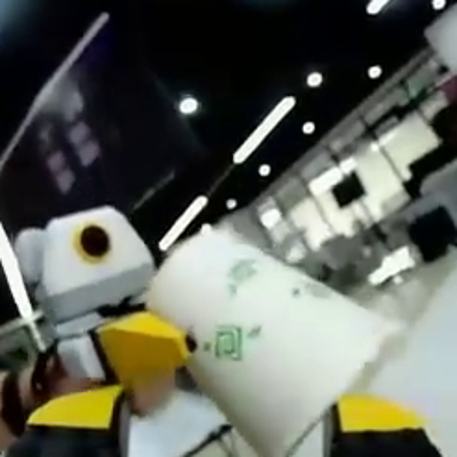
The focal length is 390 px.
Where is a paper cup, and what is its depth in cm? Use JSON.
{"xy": [285, 345], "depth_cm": 11.4}
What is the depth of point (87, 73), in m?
0.659
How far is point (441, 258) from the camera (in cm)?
394.8
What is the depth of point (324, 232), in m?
5.622
